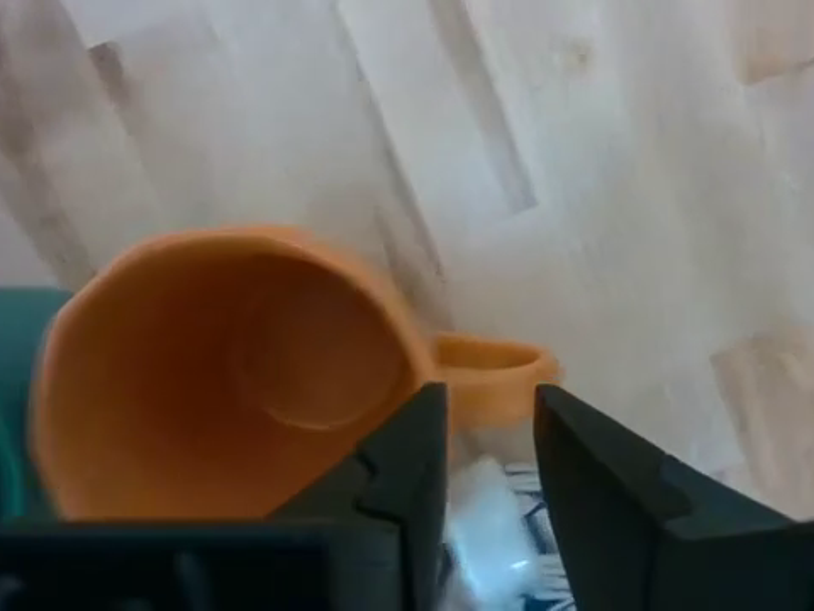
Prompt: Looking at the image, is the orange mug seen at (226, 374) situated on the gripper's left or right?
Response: left

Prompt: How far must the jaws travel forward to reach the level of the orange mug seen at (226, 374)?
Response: around 7.7 cm

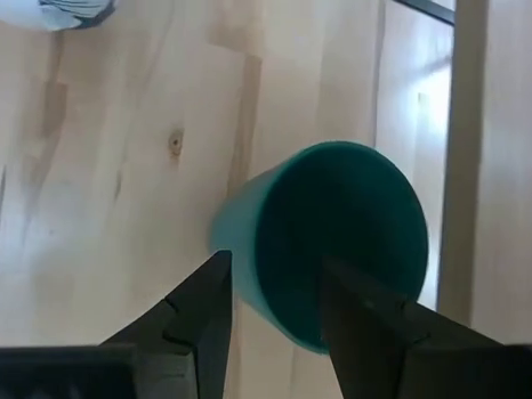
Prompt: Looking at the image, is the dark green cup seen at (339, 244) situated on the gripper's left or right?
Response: right

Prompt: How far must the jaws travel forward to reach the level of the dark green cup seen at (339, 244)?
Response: around 7.5 cm

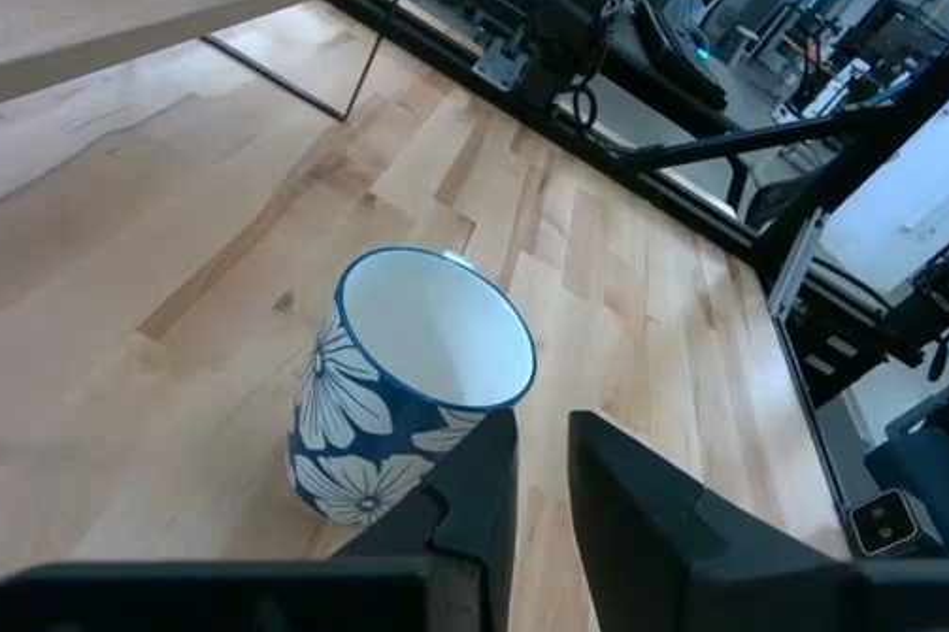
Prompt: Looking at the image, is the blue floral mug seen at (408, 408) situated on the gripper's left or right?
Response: left

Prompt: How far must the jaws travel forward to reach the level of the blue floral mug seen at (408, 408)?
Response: around 9.3 cm

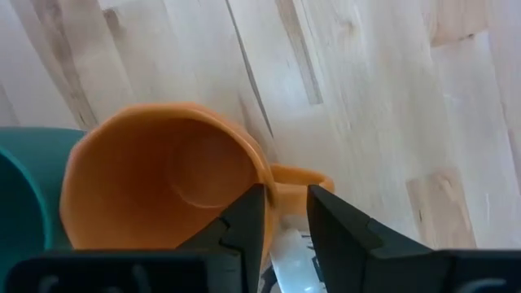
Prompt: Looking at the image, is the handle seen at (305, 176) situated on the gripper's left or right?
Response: right

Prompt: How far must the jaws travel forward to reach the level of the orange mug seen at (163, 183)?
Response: around 6.6 cm

